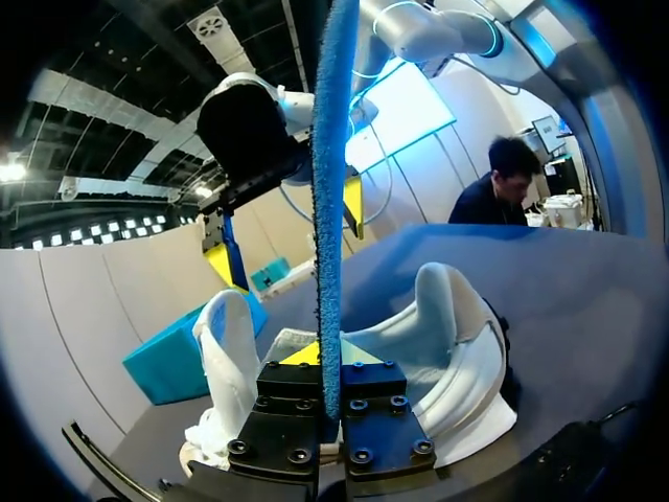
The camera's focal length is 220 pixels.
Report the depth value at point (x=274, y=198). I need it in metres.
Answer: 2.24 metres.
Can you tell how far point (x=483, y=104) is from the camera (metres)?
Answer: 1.54 metres.
Point (x=483, y=104) from point (x=281, y=273), distance (metres)?
Answer: 2.75 metres.
Any idea how far point (x=476, y=100) is from point (x=384, y=128) (metres)?
Answer: 1.39 metres.
how far is it point (x=456, y=145) to point (x=398, y=113)
I need it in metres.
Answer: 1.02 metres.
i need the depth for point (x=281, y=273)
I need it in metres.
Answer: 1.82 metres.
Can you tell me which is farther away, point (x=398, y=113) or point (x=476, y=100)?
Answer: Point (x=476, y=100).
For point (x=384, y=128) and point (x=456, y=145), whose distance to the camera is larger?
Answer: Point (x=456, y=145).
